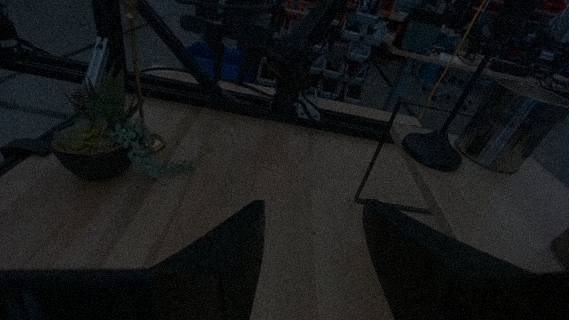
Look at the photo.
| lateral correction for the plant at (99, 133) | Left. |
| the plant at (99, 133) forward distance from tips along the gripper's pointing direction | 26.4 cm. |
